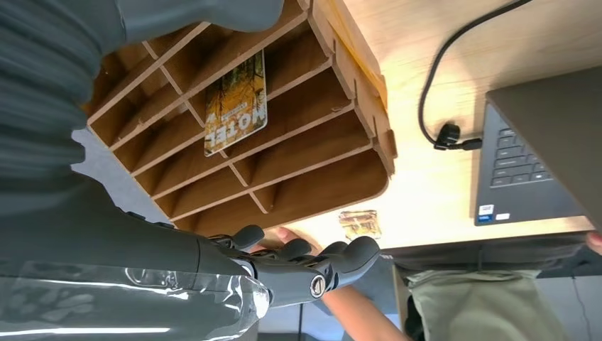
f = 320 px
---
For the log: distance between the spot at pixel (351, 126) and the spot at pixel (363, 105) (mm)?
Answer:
23 mm
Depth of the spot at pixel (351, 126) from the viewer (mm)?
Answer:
208 mm, roughly.
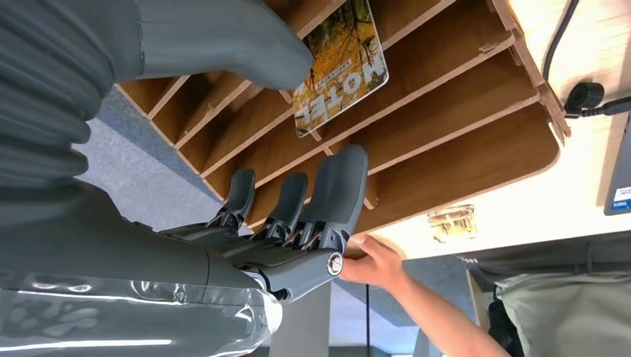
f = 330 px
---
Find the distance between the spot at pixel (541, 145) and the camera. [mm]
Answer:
Roughly 154 mm.
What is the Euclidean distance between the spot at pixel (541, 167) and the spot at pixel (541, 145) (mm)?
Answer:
Roughly 11 mm in a straight line.
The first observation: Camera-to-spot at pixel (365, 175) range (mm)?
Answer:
Roughly 219 mm.
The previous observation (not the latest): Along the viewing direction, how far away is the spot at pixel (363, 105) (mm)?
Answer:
About 188 mm from the camera.
